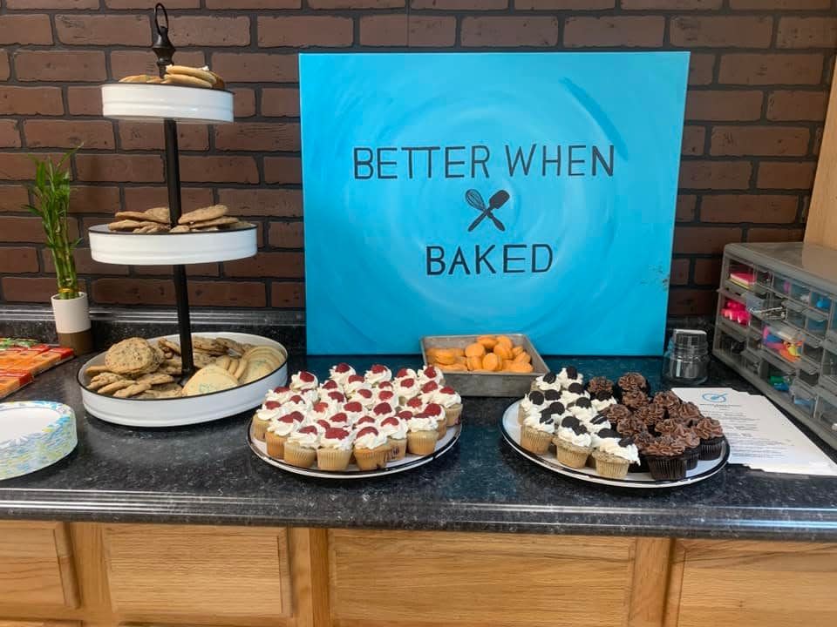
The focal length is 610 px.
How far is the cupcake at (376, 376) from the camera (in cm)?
132.2
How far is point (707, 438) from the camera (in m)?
1.076
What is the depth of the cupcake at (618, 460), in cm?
101.4
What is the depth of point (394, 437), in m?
1.076
